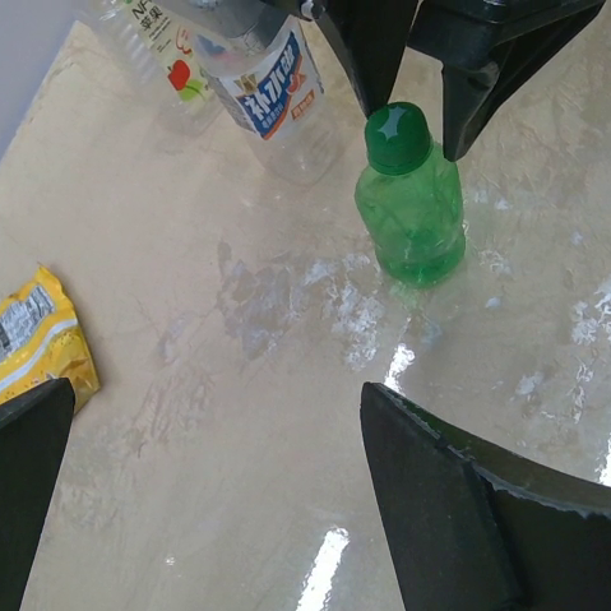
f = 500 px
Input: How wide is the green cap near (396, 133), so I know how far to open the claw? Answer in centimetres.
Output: My estimate is 2.9 cm.
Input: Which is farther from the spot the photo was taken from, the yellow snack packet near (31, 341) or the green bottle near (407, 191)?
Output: The yellow snack packet sits farther back.
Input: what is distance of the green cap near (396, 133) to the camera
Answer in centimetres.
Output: Maybe 23.8 cm.
